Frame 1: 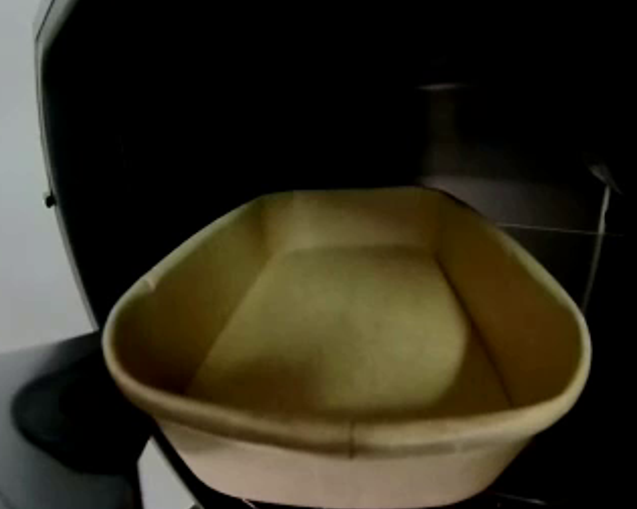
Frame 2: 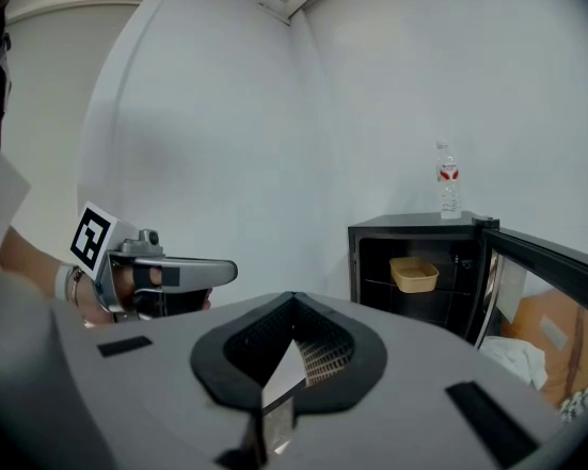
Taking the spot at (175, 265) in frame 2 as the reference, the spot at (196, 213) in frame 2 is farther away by 352 millimetres.
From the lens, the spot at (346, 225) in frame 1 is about 181 millimetres away.
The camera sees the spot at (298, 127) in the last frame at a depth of 757 millimetres.
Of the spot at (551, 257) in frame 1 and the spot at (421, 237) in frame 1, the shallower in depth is the spot at (421, 237) in frame 1.
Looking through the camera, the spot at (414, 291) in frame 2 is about 350 millimetres away.
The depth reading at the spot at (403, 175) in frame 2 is 593 millimetres.
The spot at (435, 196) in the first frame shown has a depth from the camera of 157 millimetres.
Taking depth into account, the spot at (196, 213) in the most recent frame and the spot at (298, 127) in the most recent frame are 675 millimetres apart.
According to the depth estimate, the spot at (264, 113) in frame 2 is 619 millimetres from the camera.
